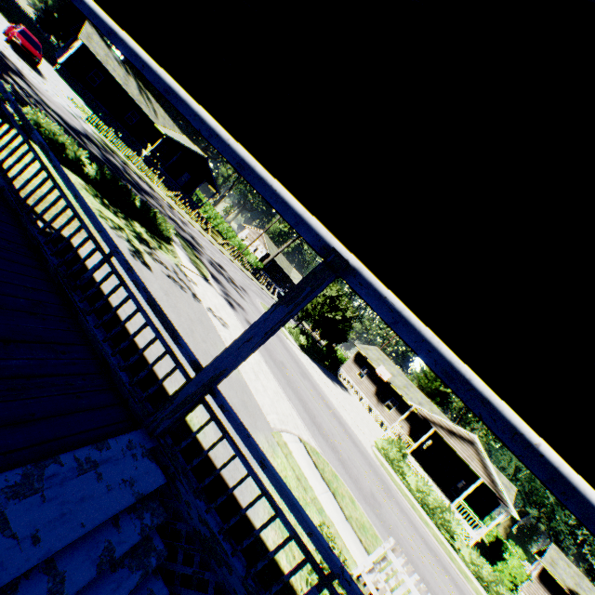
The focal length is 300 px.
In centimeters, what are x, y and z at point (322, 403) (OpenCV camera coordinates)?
(155, 666, 1877)

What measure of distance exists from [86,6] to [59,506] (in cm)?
849

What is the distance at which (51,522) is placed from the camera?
227 centimetres

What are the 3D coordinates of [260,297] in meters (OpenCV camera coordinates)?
(-4.22, -0.05, 34.22)

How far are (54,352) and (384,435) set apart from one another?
32671 mm

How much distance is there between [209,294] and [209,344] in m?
5.56

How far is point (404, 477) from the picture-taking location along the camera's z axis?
822 inches

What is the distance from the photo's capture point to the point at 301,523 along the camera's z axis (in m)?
3.25

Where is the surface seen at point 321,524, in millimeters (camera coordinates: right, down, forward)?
(606, 5808, 7602)

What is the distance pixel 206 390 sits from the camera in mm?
3742

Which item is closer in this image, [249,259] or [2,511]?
[2,511]

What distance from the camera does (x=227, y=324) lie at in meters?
14.1

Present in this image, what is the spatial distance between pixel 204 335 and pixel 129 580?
27.4ft

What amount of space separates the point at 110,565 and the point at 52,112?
2303 cm

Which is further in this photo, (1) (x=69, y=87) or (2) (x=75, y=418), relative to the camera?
(1) (x=69, y=87)

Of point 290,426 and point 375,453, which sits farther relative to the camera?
point 375,453

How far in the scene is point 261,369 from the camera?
43.5ft

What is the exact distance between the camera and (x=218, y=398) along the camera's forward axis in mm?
3701

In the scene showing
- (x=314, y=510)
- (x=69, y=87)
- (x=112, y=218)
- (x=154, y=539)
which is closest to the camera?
(x=154, y=539)

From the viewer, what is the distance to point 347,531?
8.41 metres

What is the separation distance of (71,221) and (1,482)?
3.97 metres

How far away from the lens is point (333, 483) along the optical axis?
10.1 meters

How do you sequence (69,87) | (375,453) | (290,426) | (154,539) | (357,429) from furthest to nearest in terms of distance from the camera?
1. (69,87)
2. (357,429)
3. (375,453)
4. (290,426)
5. (154,539)
